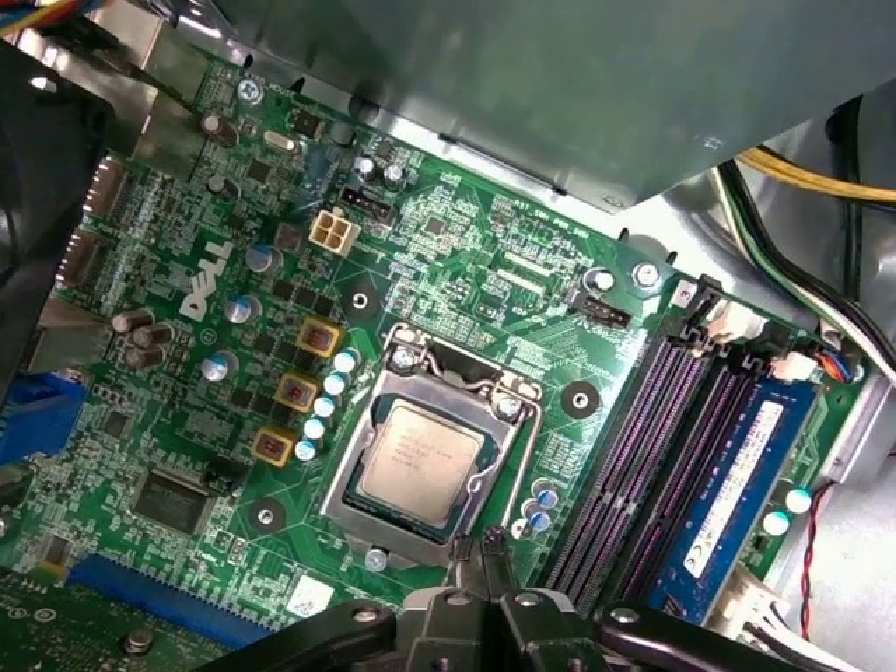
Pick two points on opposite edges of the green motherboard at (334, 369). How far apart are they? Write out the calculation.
Actual size ~ 15.9 cm
Opposite edges: (228, 610), (429, 155)
Apparent size = sqrt((429 - 228)**2 + (610 - 155)**2) = 497 px
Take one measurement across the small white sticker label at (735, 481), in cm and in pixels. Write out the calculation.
Actual size ~ 5.3 cm
Opposite edges: (690, 572), (774, 404)
Apparent size = sqrt((774 - 690)**2 + (572 - 404)**2) = 188 px
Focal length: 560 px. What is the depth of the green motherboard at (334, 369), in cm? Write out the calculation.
Depth = focal length * actual size / apparent size = 560 * 15.9 / 497 = 17.9 cm
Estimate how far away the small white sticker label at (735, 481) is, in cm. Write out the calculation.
Depth = focal length * actual size / apparent size = 560 * 5.3 / 188 = 15.8 cm
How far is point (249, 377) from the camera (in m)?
0.174
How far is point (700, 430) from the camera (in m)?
0.168
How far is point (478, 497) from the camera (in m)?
0.172
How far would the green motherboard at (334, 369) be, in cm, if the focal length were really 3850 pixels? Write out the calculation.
Depth = focal length * actual size / apparent size = 3850 * 15.9 / 497 = 123.2 cm
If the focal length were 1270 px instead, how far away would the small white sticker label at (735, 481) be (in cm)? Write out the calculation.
Depth = focal length * actual size / apparent size = 1270 * 5.3 / 188 = 35.8 cm
